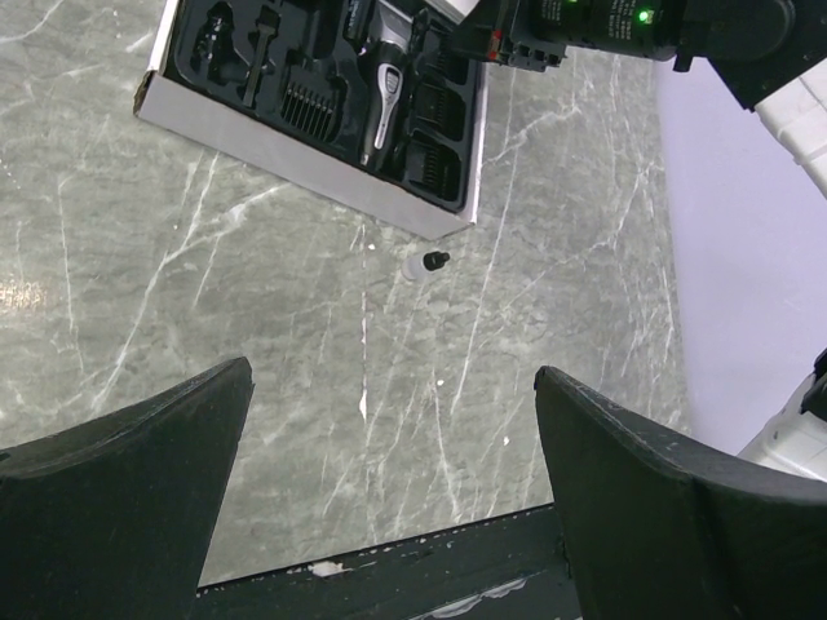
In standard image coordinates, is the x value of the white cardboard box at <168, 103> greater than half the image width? No
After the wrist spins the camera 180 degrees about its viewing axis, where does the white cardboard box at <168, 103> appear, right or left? Right
